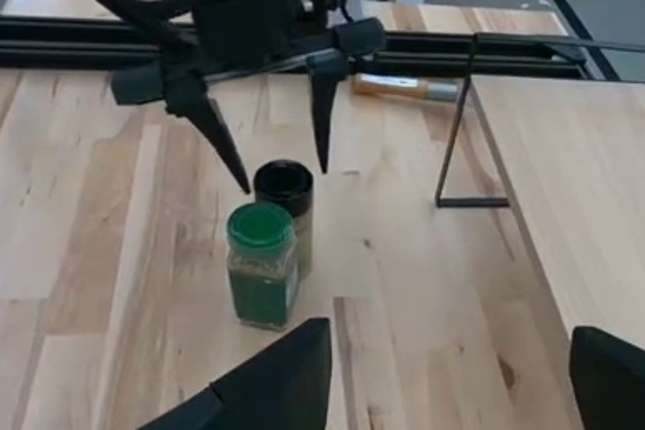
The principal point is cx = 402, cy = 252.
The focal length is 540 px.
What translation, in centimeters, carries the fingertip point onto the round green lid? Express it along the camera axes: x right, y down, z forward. (-11.0, -4.1, 26.4)
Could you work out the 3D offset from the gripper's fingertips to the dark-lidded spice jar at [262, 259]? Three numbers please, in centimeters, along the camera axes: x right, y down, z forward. (-10.6, -1.6, 25.9)
